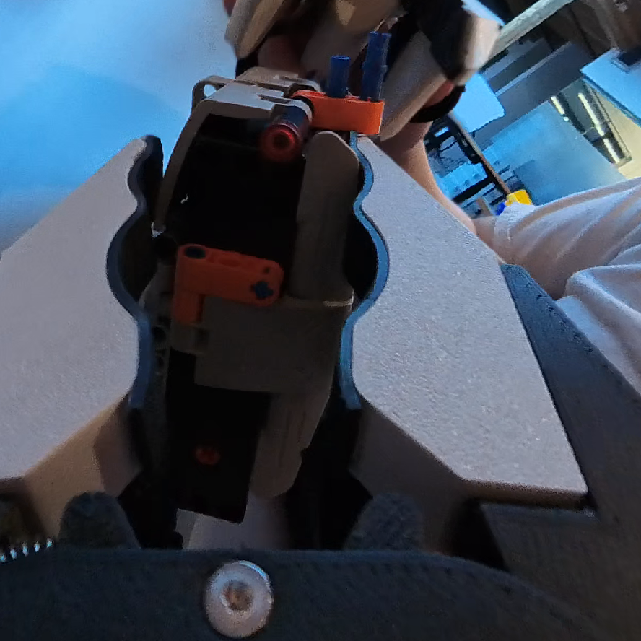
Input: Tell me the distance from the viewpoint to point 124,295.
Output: 8.7 cm
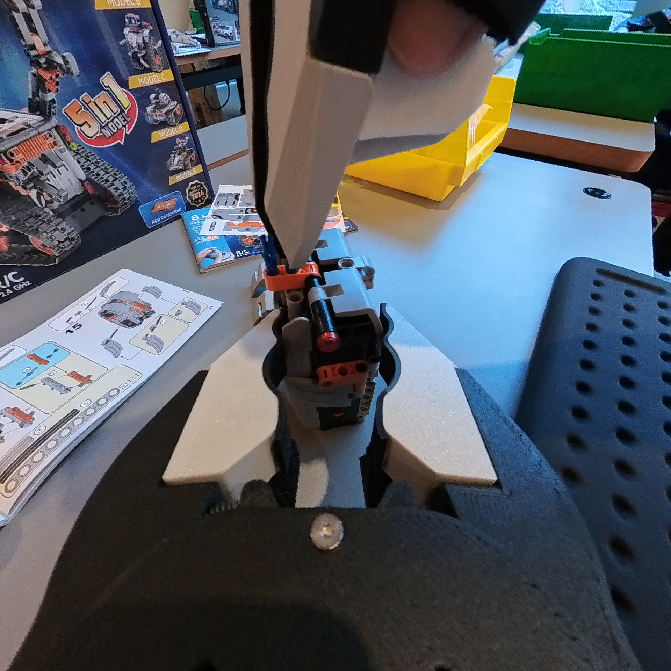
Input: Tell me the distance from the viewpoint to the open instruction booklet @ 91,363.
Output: 21.5 cm
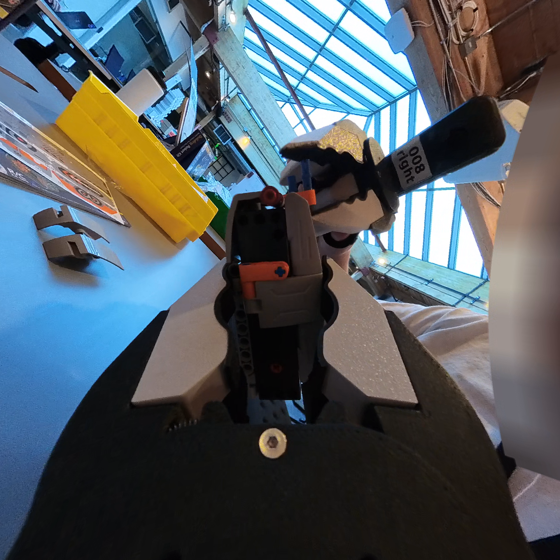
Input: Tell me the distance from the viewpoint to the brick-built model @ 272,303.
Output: 11.3 cm
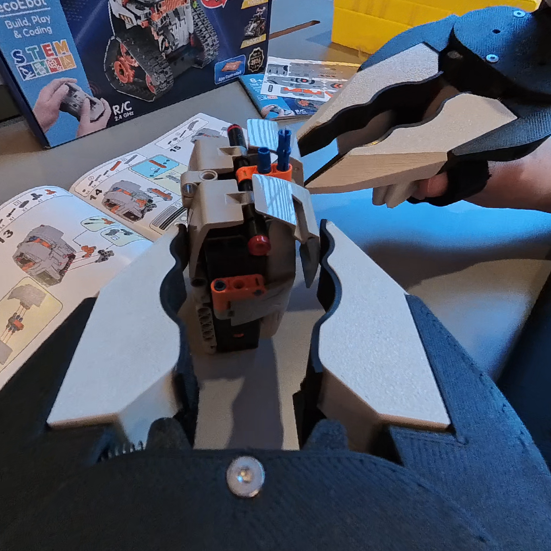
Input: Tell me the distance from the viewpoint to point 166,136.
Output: 33.4 cm
